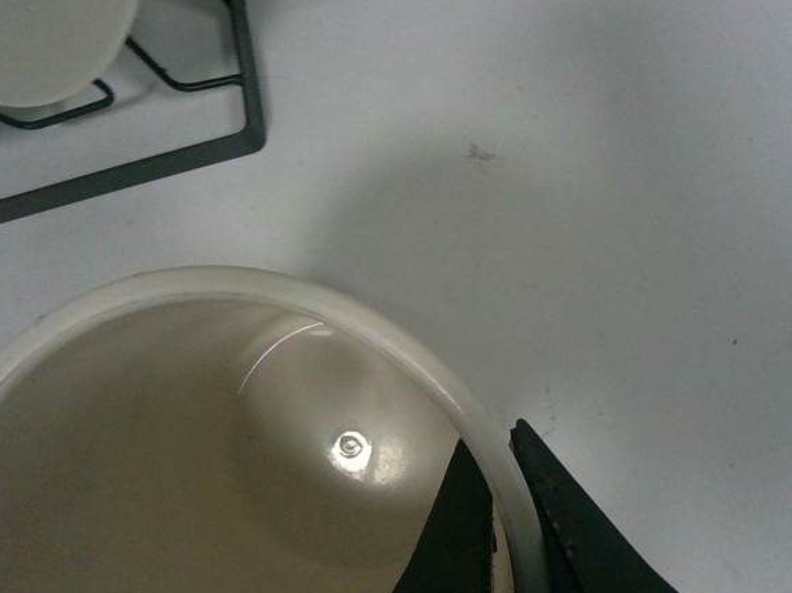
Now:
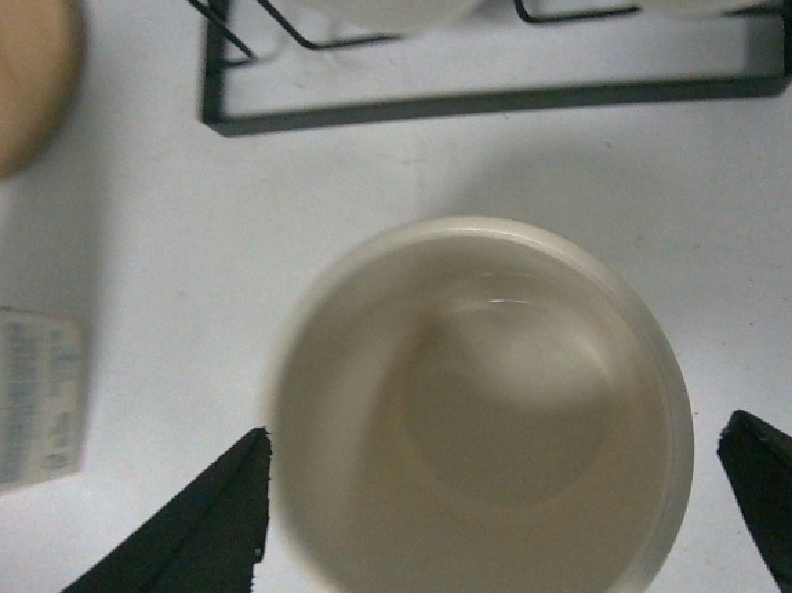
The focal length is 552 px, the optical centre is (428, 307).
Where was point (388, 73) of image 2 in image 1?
out of view
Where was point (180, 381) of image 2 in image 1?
out of view
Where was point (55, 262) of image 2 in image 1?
out of view
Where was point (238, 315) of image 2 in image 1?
out of view
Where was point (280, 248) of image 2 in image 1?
out of view
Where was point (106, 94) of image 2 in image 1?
out of view
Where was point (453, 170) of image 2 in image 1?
[4, 276]
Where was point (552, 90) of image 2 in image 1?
[67, 186]
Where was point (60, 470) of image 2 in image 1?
out of view
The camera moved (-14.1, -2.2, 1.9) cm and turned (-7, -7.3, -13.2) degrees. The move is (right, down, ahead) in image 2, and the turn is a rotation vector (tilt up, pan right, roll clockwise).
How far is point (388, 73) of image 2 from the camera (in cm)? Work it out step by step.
Match in image 1: out of view, so can't triangulate
Estimated depth ~ 21.9 cm
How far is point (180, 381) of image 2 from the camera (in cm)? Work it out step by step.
Match in image 1: out of view, so can't triangulate
Estimated depth ~ 23.8 cm
